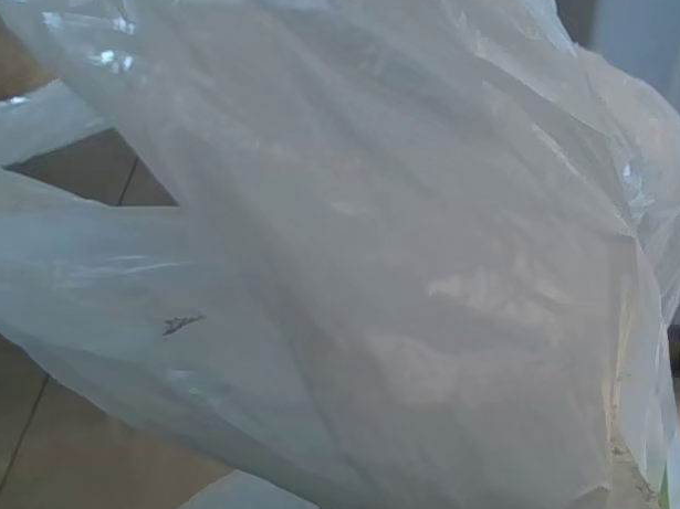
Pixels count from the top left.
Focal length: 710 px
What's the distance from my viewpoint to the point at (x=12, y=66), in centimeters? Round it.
154

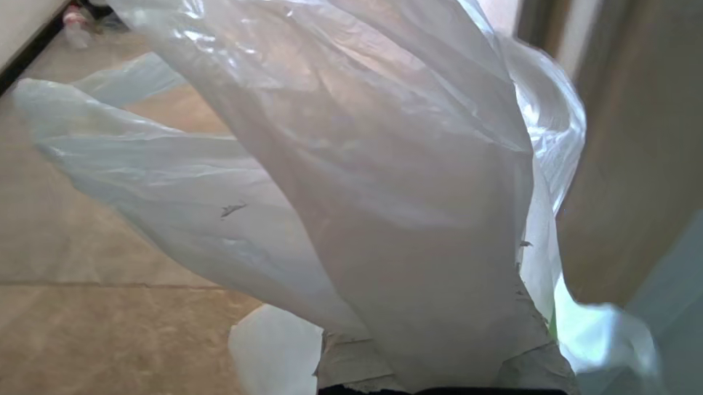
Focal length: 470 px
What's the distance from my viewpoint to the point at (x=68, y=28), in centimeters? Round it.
141

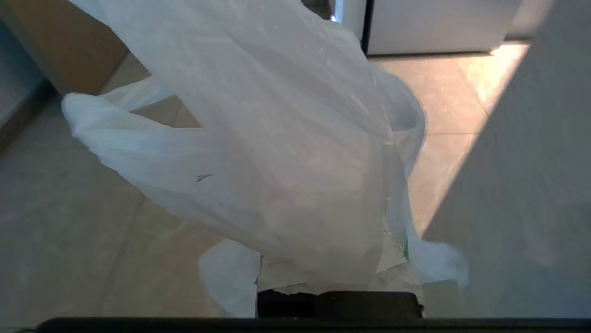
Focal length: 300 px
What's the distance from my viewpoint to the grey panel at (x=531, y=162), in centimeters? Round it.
21

